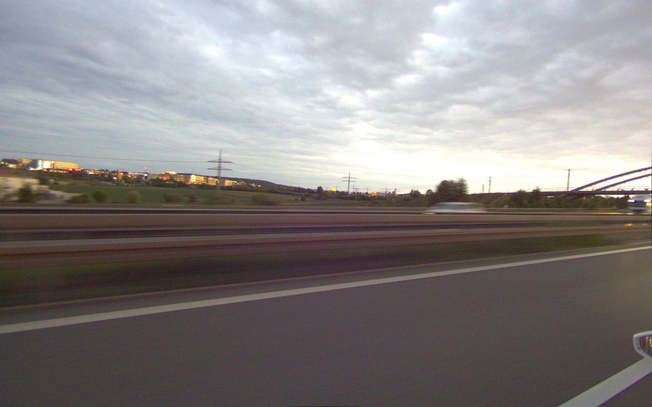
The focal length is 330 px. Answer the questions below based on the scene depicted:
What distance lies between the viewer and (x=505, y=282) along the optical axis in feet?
22.0

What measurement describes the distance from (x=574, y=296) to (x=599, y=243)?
34.3ft

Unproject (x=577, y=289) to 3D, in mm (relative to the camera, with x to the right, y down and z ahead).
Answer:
(4733, 1525, 6354)

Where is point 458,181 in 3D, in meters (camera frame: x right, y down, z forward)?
(28.42, -5.13, 72.79)

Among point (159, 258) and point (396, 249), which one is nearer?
point (159, 258)

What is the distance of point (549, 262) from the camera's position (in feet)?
30.8

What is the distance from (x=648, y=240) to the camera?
16.5 meters

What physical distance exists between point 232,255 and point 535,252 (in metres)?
9.67

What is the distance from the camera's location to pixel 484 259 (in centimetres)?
930

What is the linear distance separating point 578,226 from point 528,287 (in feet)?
33.0

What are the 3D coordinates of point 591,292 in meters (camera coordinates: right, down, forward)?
(4.73, 1.50, 6.01)

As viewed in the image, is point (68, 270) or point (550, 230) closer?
point (68, 270)

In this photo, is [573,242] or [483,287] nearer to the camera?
[483,287]

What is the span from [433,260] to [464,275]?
55.6 inches

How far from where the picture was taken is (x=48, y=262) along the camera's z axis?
4841 millimetres

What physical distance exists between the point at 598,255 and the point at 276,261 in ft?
35.1

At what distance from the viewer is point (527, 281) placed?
698cm

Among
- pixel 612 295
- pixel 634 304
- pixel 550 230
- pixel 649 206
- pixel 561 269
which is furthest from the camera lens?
pixel 649 206

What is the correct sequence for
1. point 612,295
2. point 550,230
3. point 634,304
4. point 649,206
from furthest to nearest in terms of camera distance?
point 649,206
point 550,230
point 612,295
point 634,304

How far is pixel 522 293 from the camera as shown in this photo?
5910 millimetres

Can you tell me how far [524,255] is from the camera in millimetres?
10280

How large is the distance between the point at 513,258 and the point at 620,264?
267 centimetres

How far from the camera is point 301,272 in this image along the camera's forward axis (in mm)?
6818
